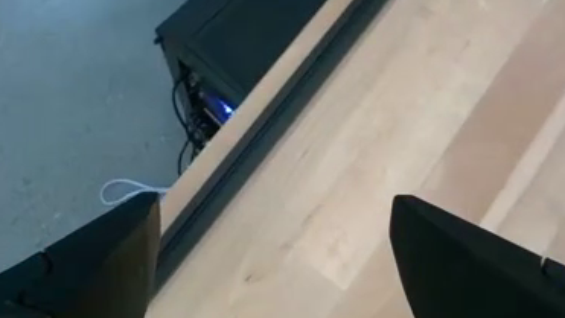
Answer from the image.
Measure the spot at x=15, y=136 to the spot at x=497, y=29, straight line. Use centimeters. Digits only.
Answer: 114.8
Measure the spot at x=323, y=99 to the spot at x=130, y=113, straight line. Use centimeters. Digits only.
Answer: 94.3
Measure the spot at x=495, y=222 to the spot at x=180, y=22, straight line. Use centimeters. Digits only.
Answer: 55.7
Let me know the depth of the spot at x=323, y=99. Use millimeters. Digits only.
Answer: 371
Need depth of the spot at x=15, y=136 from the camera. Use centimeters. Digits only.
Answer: 117.8
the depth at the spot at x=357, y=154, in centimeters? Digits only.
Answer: 36.5
